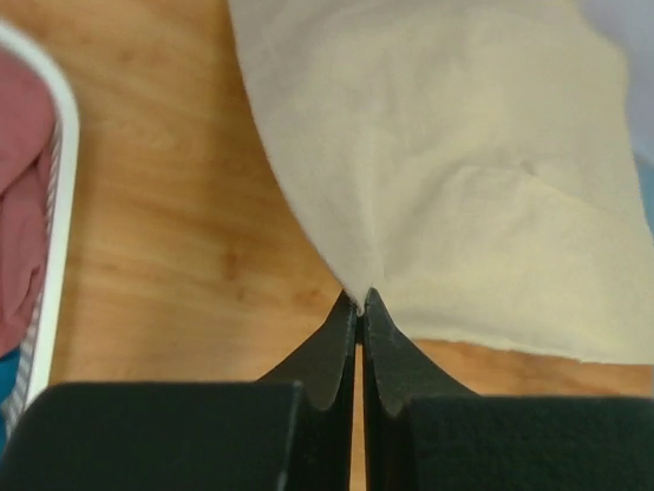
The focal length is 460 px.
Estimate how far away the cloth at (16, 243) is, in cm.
30.9
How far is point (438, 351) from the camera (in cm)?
55.9
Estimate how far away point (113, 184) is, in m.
0.39
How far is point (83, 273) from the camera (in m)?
0.37
